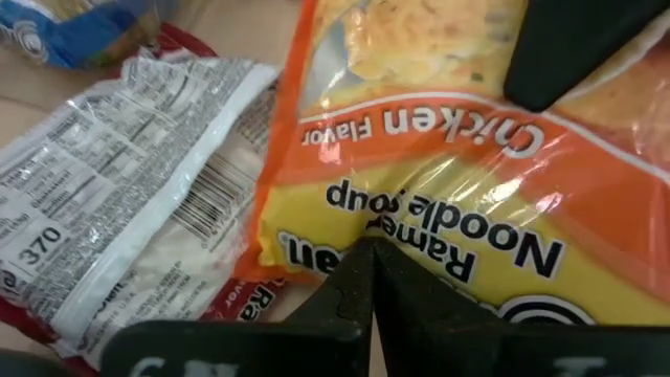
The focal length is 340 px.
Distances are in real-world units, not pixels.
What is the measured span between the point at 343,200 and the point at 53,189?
10.3cm

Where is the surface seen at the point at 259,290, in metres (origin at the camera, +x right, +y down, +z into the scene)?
(-0.027, 0.034, 0.117)

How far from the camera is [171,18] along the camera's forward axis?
0.594 feet

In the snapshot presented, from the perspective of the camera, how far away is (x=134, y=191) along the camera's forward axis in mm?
121

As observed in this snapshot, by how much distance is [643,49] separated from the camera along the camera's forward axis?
3.19 inches

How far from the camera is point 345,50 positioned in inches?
4.20

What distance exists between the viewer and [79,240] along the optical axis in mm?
113

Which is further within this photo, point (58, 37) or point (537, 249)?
point (58, 37)

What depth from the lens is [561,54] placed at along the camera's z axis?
0.267ft

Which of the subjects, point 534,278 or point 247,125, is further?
point 247,125

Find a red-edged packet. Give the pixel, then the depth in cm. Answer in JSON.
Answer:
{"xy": [137, 219], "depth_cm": 11.7}

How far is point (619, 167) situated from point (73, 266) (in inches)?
6.33

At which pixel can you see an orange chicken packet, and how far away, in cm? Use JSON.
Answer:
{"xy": [440, 179], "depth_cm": 9.4}

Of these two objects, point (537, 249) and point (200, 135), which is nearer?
point (537, 249)

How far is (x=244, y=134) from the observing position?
0.135 metres

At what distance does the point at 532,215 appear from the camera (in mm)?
86

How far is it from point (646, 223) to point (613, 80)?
0.118 ft

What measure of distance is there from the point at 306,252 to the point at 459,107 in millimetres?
62

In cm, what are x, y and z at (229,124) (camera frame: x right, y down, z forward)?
(-4.3, -2.7, 13.4)
